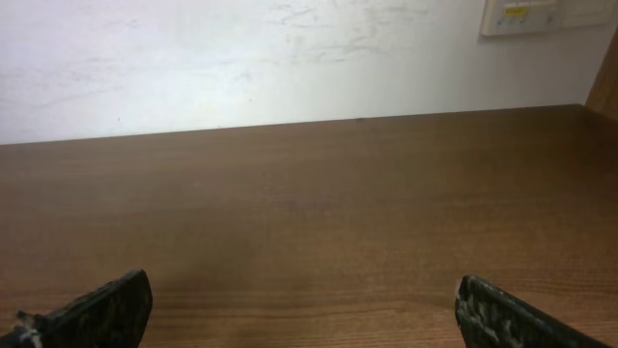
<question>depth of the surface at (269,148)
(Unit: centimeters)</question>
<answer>54.6 cm.</answer>
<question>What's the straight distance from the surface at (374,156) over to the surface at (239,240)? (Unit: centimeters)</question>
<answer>25.5 cm.</answer>
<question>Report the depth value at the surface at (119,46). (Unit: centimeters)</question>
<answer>54.6 cm.</answer>
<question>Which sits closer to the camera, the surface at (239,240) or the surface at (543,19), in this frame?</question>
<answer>The surface at (239,240).</answer>
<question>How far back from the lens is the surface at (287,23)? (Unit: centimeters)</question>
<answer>53.6 cm.</answer>
